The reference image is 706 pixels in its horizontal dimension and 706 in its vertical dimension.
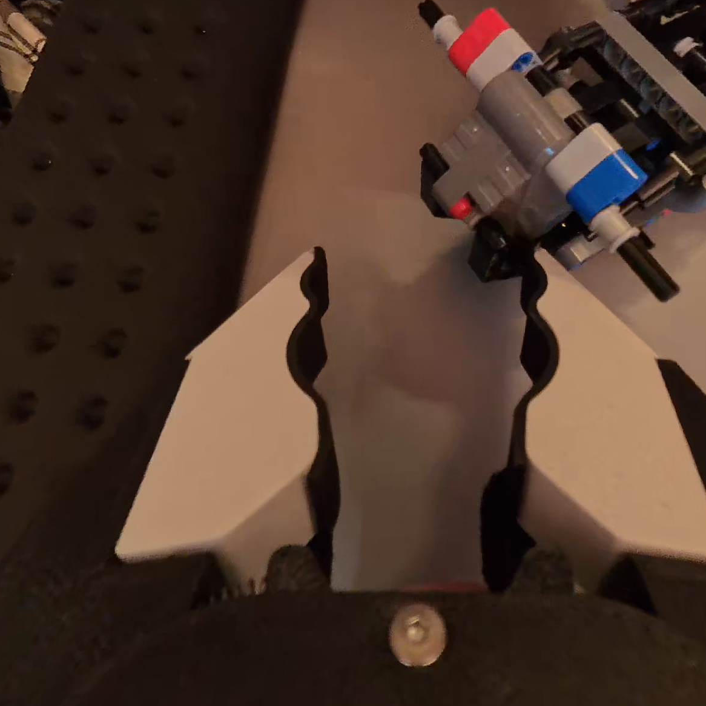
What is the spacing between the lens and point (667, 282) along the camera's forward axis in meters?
0.098

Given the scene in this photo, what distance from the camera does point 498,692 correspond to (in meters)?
0.048

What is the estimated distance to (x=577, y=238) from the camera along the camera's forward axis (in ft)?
0.389

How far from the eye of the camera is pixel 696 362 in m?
0.146

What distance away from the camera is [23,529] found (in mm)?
154

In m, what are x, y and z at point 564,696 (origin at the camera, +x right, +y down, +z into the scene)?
(0.020, 0.031, 0.047)

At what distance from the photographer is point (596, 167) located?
0.093 meters

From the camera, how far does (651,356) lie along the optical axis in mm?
85

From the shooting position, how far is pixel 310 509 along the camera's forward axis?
77 millimetres

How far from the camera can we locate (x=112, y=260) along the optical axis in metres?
0.168

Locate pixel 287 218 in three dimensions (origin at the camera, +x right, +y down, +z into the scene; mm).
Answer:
(-23, -53, 184)

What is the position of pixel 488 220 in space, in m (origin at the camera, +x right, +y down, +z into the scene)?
(0.035, -0.034, 0.116)

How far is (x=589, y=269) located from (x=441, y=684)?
146mm
